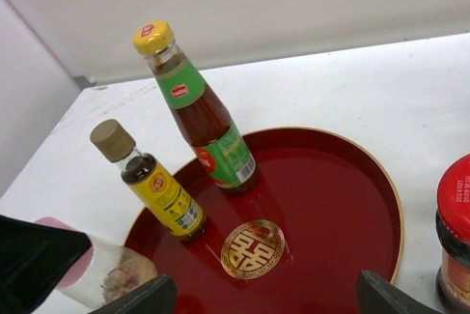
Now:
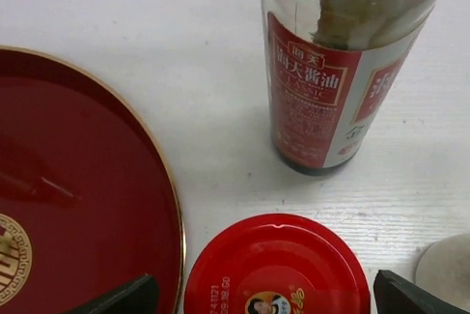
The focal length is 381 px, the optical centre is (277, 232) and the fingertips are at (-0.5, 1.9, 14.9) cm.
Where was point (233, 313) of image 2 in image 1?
out of view
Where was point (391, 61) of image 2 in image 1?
out of view
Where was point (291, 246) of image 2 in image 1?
out of view
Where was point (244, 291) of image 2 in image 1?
out of view
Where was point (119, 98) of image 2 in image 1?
[367, 153]
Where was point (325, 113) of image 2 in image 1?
out of view
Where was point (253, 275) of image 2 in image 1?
out of view
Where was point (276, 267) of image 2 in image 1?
out of view
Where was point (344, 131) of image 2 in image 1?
out of view
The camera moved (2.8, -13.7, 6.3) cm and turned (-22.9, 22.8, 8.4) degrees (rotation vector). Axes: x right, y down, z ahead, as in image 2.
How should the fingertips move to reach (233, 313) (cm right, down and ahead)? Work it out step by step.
Match in image 1: out of view, so can't triangulate
Depth ~ 13.2 cm
Right of the camera = (x - centre x) * depth / focal length = (233 - 277) * 13.2 / 381 = -1.5 cm
Down from the camera = (y - centre y) * depth / focal length = (313 - 232) * 13.2 / 381 = 2.8 cm
Offset = (right, down, depth) - fingertips = (-1.5, 2.8, 13.2) - (-0.5, 1.9, 14.9) = (-1.0, 0.9, -1.7) cm
Between the fingers? yes
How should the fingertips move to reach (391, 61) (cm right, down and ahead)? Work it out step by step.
Match in image 1: out of view, so can't triangulate
Depth ~ 14.1 cm
Right of the camera = (x - centre x) * depth / focal length = (391 - 277) * 14.1 / 381 = 4.2 cm
Down from the camera = (y - centre y) * depth / focal length = (61 - 232) * 14.1 / 381 = -6.3 cm
Offset = (right, down, depth) - fingertips = (4.2, -6.3, 14.1) - (-0.5, 1.9, 14.9) = (4.7, -8.2, -0.8) cm
Between the fingers? no
